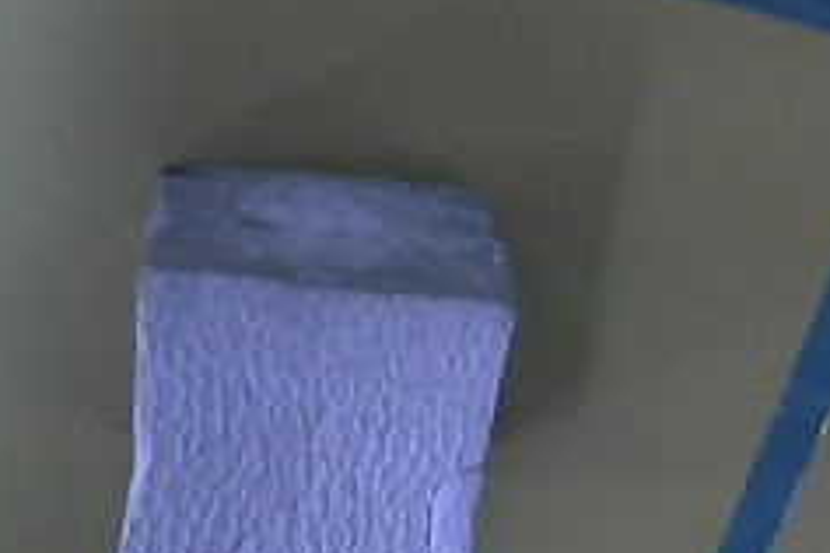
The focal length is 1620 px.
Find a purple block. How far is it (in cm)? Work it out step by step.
Pixel: (320, 313)
Opposite edges: (136, 382), (492, 418)
Apparent size = √((492 - 136)² + (418 - 382)²) = 358 px
Real size ≈ 5.4 cm
Distance = focal length · real size / apparent size = 1620 · 5.4 / 358 = 24.4 cm
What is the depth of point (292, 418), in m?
0.245
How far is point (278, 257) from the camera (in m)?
0.249
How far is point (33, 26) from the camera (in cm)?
29.1
